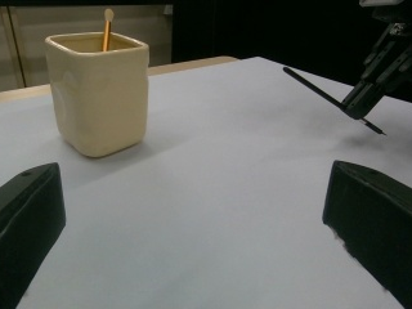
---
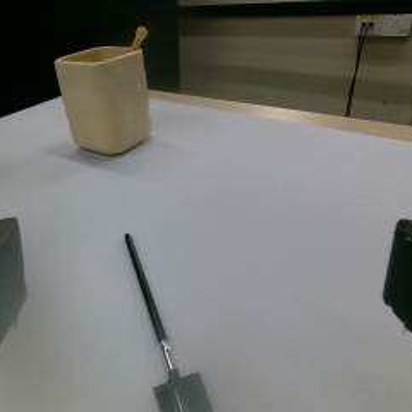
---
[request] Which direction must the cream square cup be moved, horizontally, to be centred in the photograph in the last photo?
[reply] right
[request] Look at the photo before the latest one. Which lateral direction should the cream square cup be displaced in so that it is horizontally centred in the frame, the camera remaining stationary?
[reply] right
